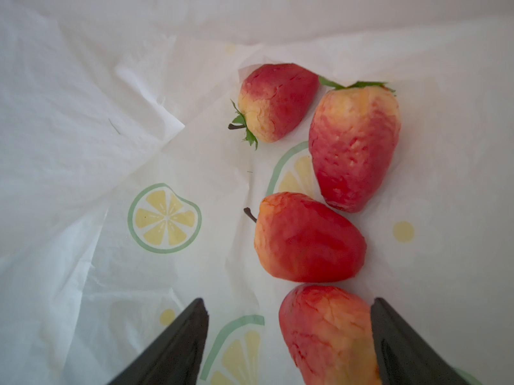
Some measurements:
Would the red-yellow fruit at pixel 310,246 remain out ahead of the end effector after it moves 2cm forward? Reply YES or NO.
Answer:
YES.
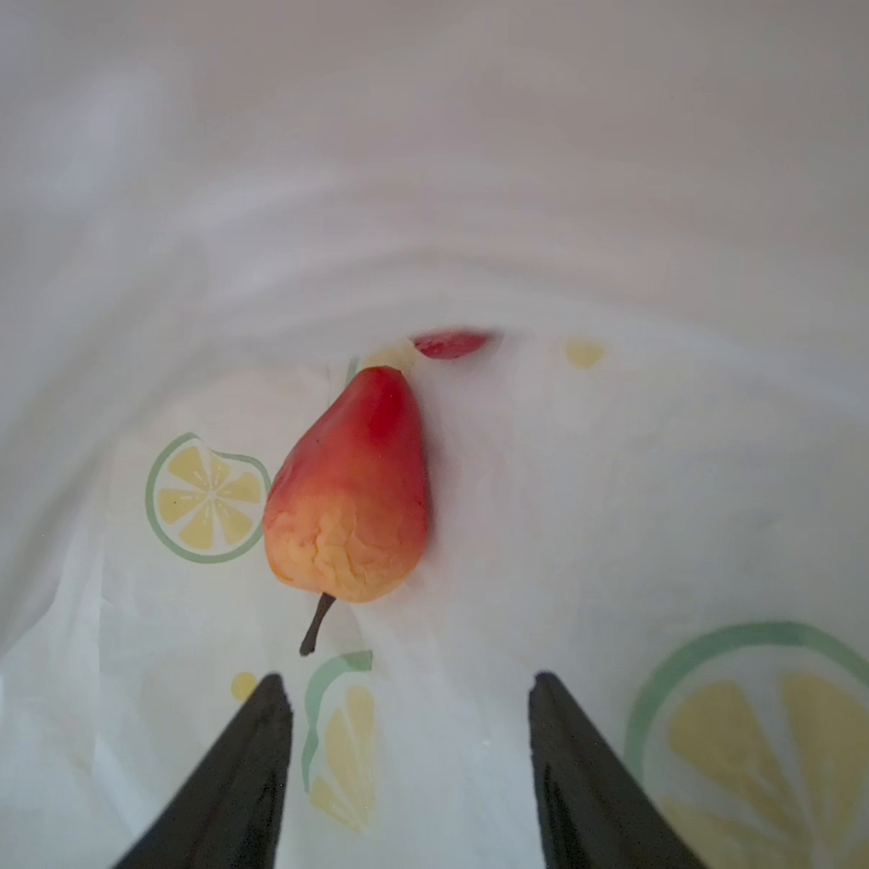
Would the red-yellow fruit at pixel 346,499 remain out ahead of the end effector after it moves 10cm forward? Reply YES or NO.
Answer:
NO.
